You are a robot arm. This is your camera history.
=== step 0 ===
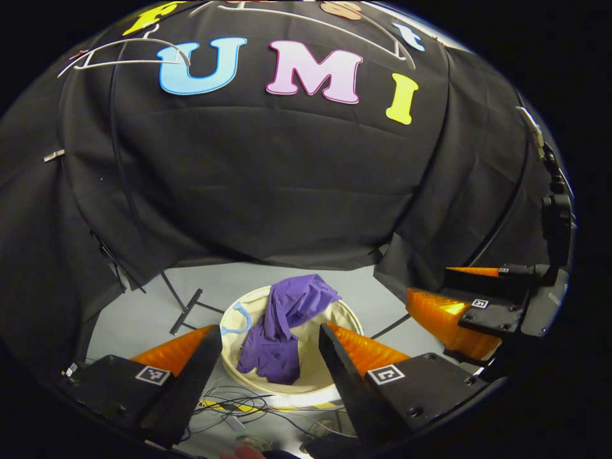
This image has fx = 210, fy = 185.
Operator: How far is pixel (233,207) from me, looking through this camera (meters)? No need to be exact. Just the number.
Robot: 0.83
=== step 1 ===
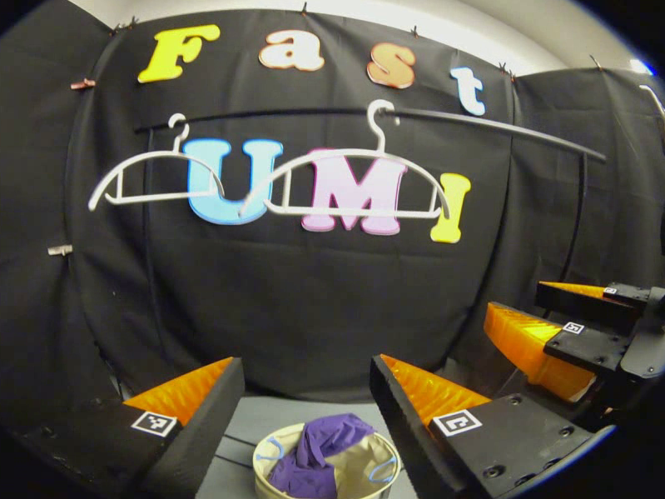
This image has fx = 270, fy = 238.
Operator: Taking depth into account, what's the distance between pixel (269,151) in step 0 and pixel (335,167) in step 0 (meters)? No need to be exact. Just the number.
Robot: 0.29
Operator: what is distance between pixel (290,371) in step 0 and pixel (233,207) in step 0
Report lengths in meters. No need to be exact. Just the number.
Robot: 0.84
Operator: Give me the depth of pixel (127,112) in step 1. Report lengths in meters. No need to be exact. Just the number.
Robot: 0.58
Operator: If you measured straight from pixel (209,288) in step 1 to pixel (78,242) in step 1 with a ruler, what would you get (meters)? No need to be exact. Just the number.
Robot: 0.56
